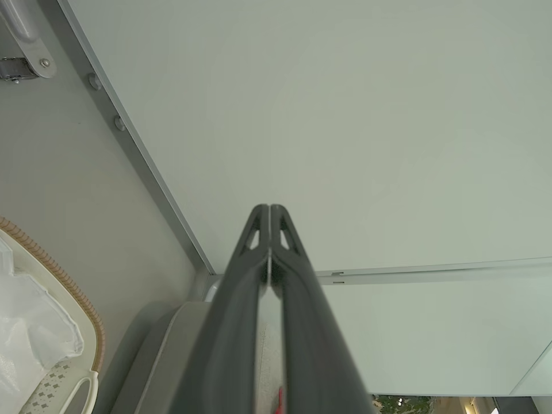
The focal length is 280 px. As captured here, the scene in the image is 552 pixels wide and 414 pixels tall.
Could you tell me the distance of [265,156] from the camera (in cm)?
62.8

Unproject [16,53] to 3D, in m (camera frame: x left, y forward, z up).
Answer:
(0.452, 0.438, 0.268)

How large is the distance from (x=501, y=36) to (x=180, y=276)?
0.93m

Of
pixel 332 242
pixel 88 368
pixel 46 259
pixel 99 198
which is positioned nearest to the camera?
pixel 46 259

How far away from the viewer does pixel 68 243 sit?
20.15 inches

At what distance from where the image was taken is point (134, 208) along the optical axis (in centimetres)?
70.3

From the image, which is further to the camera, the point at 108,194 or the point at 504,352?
the point at 504,352

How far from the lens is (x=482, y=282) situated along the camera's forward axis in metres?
0.82

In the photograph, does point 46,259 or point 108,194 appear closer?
point 46,259

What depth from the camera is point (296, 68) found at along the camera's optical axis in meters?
0.50

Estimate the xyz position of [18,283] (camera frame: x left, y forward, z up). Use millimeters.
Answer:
(332, 337, -99)

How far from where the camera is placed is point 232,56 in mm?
499

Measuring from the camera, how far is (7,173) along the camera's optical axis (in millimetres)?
415

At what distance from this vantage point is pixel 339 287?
909mm

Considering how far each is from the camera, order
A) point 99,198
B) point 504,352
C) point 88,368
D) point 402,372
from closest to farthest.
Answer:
1. point 88,368
2. point 99,198
3. point 504,352
4. point 402,372

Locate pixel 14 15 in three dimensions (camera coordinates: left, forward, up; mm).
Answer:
(384, 362, 282)

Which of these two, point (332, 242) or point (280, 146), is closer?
point (280, 146)

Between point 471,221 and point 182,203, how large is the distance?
2.363 ft

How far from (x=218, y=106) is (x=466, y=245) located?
2.311 feet

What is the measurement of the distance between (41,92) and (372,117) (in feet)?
2.07

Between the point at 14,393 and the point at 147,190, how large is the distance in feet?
1.68

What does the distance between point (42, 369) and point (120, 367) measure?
0.25 metres

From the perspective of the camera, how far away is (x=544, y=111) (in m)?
0.50
